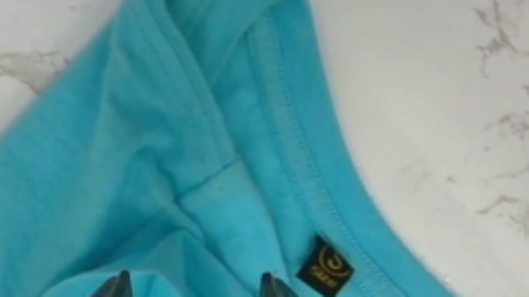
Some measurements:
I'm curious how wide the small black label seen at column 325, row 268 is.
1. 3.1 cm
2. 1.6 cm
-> 2
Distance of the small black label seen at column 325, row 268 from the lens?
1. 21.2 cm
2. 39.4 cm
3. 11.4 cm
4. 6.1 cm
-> 1
